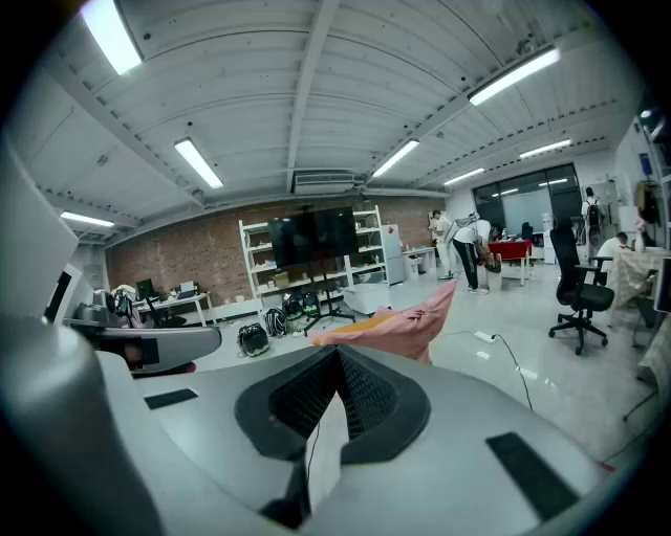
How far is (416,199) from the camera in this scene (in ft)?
15.637

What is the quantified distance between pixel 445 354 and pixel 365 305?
126.7 centimetres

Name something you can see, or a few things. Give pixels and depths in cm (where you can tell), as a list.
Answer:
- pink seat [414, 321]: 42.1 cm
- pillow [362, 326]

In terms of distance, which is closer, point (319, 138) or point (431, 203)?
point (319, 138)

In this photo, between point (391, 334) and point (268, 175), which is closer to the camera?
point (391, 334)

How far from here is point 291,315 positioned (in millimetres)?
2631

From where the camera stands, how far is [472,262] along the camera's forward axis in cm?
220.6

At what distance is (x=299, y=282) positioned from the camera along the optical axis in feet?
10.222

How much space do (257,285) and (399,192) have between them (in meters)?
4.451

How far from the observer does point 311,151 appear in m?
2.355

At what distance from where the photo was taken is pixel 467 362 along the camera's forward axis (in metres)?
0.984

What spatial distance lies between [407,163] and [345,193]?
168.0cm

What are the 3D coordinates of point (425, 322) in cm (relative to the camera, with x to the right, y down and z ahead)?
(26.1, 16.4, 42.3)

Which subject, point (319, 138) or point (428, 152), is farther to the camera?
point (428, 152)

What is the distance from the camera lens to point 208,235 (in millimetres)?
2930

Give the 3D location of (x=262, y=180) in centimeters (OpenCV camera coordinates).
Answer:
(-157.3, -183.9, 290.0)

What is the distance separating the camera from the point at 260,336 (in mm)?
1676

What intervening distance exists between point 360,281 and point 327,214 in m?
1.820
